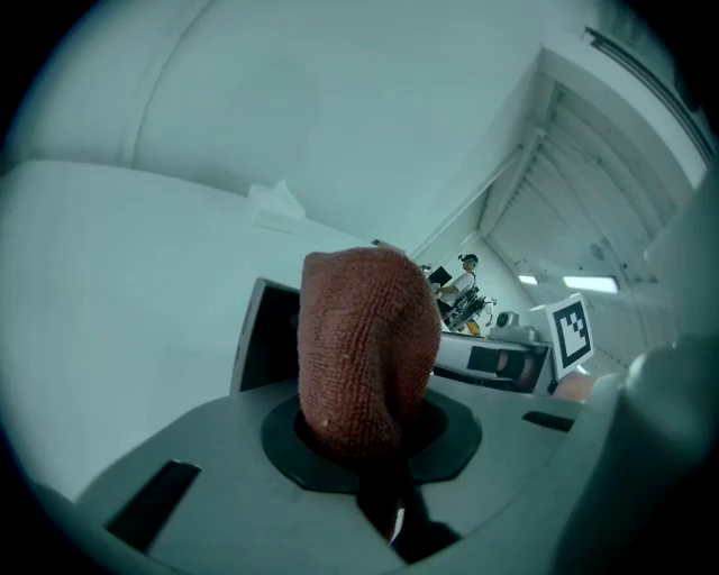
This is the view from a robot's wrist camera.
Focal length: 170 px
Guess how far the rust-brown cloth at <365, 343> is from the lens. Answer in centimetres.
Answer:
5.4 centimetres
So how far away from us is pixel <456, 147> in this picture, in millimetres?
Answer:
699 millimetres
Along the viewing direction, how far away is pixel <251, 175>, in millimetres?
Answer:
338 millimetres
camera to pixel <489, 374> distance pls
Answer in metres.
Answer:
0.112 metres
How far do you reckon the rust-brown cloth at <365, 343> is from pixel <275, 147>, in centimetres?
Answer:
49.4 centimetres
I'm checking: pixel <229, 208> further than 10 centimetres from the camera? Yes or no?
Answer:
yes
